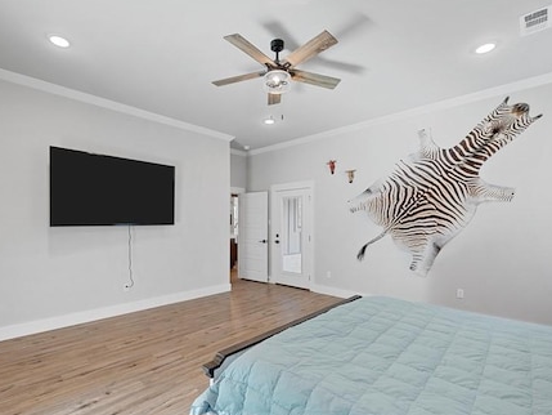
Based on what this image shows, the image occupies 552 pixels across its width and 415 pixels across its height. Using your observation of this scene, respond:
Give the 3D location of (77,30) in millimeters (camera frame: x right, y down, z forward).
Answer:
(-1645, -1452, 2528)

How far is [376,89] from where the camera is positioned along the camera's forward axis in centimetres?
381

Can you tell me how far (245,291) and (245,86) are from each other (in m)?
3.53

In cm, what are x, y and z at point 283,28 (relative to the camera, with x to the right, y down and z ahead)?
(5, -144, 258)

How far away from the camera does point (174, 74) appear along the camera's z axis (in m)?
3.29

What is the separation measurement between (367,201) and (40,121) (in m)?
4.53

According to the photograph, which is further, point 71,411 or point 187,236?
point 187,236

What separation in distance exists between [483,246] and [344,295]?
2118 millimetres

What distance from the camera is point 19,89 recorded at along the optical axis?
3.33m

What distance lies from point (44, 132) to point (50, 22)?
5.02ft

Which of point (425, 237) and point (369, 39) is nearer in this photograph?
point (369, 39)

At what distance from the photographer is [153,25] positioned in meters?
2.49

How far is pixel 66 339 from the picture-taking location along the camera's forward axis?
3.10 m

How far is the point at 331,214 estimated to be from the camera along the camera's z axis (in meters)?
5.41

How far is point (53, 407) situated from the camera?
6.43ft

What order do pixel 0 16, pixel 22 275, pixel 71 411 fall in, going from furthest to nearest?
pixel 22 275 → pixel 0 16 → pixel 71 411

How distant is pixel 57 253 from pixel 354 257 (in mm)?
4221

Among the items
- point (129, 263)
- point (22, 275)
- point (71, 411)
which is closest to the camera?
point (71, 411)

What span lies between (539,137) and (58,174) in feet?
18.0

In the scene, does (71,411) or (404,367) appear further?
(71,411)

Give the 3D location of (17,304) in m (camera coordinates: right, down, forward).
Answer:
(-2.86, 1.08, 3.16)

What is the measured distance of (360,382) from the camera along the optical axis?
130 cm

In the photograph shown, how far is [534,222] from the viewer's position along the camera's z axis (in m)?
3.63
